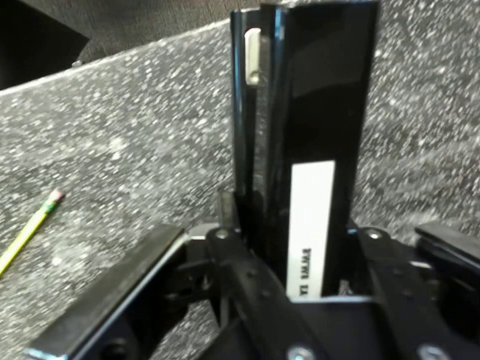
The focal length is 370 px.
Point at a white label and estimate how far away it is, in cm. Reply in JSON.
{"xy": [311, 178], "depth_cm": 11.0}
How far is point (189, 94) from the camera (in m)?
0.275
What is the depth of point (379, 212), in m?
0.291
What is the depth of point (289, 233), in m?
0.118
